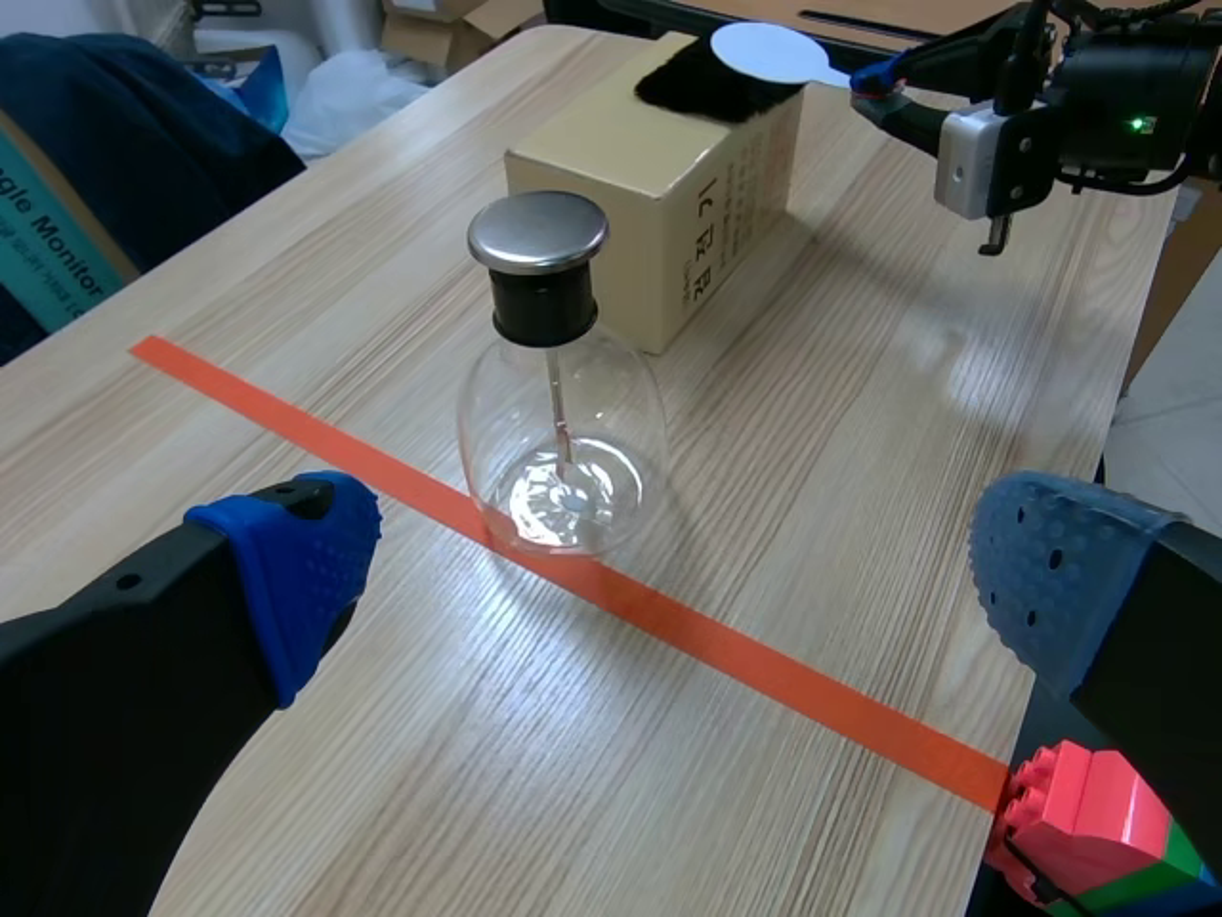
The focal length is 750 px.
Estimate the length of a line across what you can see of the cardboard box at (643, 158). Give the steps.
Actual size ≈ 13.6 cm
Opposite edges: (577, 99), (746, 249)
Size in the image = √((746 - 577)² + (249 - 99)²) = 226 px
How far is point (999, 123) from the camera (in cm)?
30.2
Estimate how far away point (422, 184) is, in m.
0.57
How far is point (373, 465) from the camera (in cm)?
39.7
